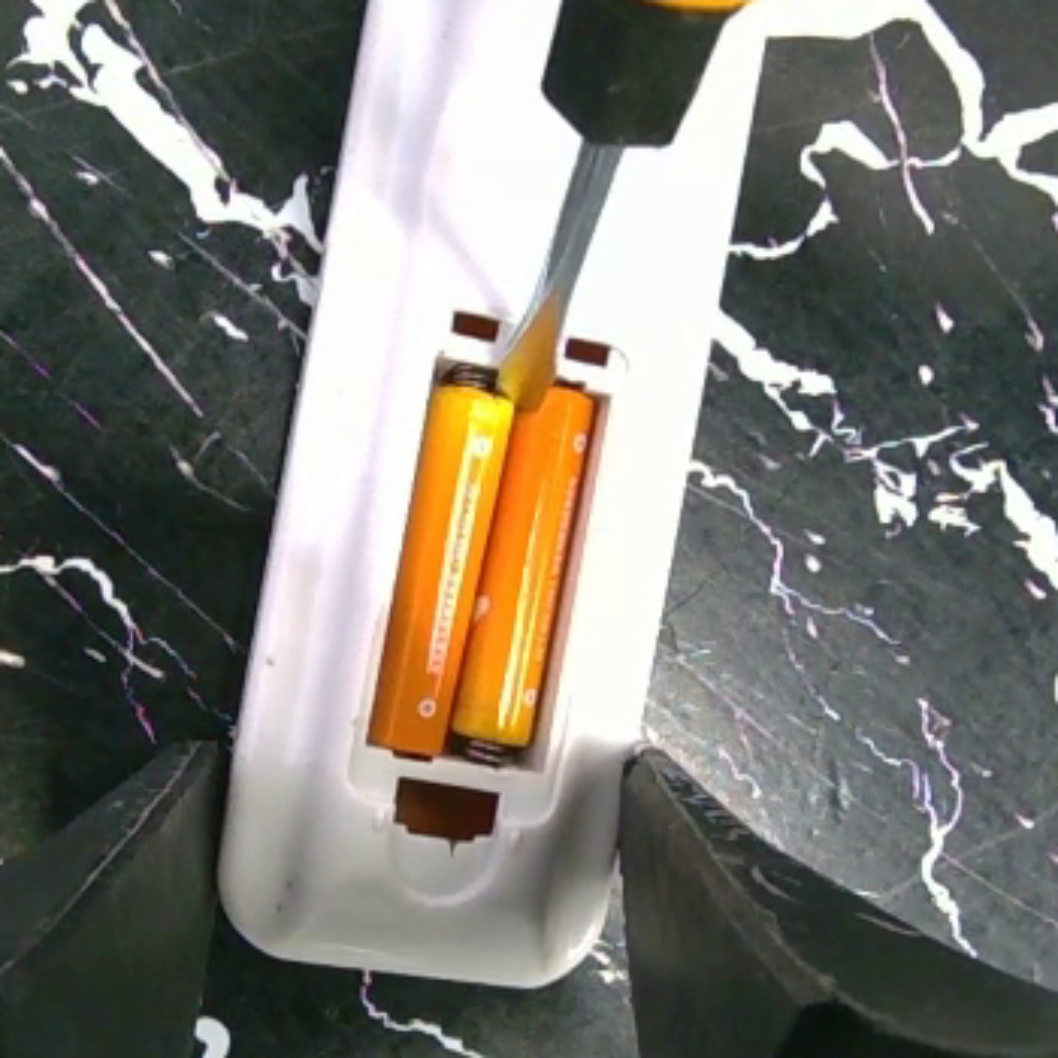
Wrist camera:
How long is the orange battery at (464,448) in reality?
A) 4.5 cm B) 2.3 cm
A)
At what distance from the camera does the orange battery at (464,448) appear?
A) 9.2 cm B) 13.5 cm
B)
